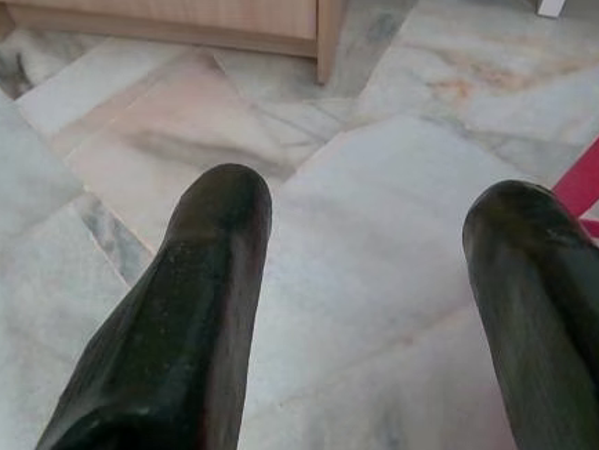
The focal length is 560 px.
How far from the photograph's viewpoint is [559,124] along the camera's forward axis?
2.767 ft

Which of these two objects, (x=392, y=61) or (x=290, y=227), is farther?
(x=392, y=61)

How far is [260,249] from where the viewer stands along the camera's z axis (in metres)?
0.100

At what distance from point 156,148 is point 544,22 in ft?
2.348

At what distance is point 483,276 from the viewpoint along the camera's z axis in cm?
9.5

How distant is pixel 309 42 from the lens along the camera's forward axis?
83.8 cm

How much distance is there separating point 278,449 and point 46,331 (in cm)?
30.6

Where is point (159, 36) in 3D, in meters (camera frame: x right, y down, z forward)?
(-0.231, -0.310, 0.915)

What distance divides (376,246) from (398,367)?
0.160 meters

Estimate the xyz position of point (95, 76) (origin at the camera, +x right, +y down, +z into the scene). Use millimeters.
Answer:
(-328, -239, 904)

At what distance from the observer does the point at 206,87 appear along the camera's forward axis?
89.0 centimetres

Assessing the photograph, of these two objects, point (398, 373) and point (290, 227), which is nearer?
point (398, 373)

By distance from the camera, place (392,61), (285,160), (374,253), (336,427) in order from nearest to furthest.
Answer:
(336,427) → (374,253) → (285,160) → (392,61)

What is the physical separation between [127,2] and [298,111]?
0.987ft

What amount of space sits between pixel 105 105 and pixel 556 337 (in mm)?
891

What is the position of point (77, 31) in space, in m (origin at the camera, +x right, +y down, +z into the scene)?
(-0.378, -0.331, 0.953)

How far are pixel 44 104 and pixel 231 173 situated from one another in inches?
34.65

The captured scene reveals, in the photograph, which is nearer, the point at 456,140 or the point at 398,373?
the point at 398,373

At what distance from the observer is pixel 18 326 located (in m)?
0.688

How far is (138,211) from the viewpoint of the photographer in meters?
0.767

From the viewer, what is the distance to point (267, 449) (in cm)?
60.8

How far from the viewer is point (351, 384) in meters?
0.641

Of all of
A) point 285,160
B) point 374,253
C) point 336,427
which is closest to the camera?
point 336,427
